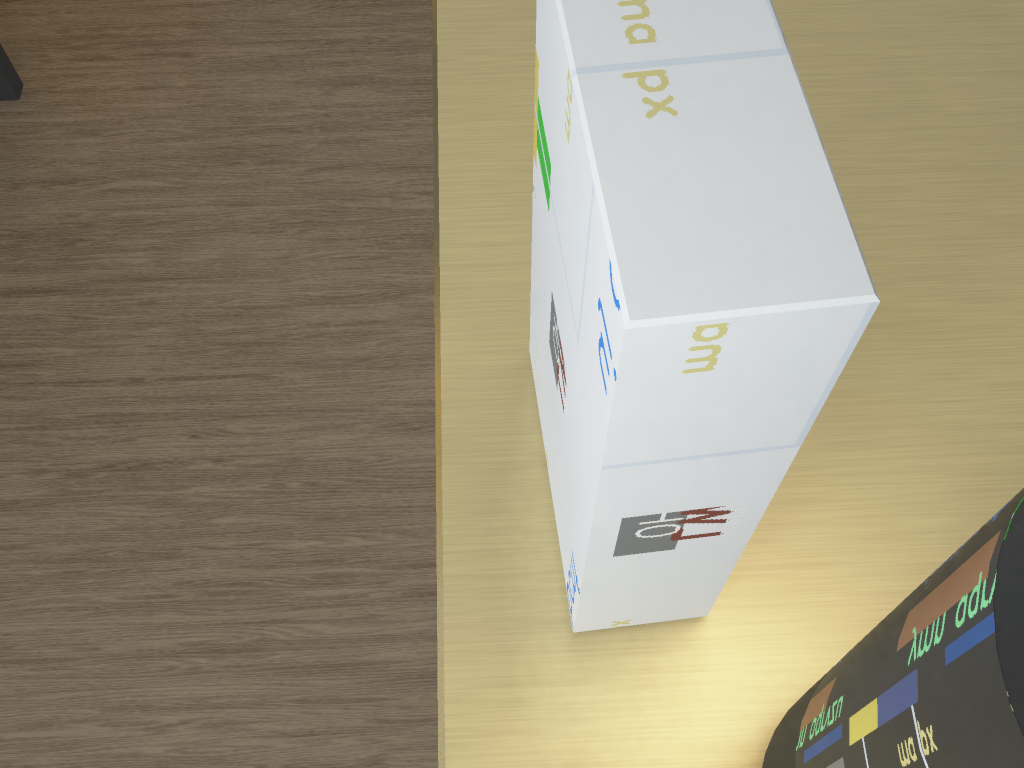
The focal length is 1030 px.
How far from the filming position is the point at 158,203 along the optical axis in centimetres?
142.7

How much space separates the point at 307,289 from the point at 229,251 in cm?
12.7

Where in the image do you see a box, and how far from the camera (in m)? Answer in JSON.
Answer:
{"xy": [678, 291], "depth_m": 0.150}

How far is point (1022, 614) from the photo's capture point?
0.126 meters

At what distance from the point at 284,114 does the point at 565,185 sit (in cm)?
140.2

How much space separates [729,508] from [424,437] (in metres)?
1.044

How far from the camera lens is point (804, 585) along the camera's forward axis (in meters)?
0.291

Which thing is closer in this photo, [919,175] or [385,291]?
[919,175]

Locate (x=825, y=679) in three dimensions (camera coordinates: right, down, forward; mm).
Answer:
(71, 67, 233)

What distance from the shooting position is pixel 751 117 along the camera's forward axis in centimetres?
16.7

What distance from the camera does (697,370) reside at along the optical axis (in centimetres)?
16.1

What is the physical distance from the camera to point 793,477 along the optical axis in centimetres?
30.8

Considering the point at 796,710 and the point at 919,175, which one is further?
the point at 919,175

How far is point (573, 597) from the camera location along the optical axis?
27.2 centimetres

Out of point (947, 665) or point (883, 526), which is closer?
point (947, 665)

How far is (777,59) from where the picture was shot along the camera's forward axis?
0.173 meters

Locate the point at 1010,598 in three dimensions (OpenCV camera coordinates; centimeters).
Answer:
(6.3, 2.7, 13.0)

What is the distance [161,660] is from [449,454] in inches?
36.43
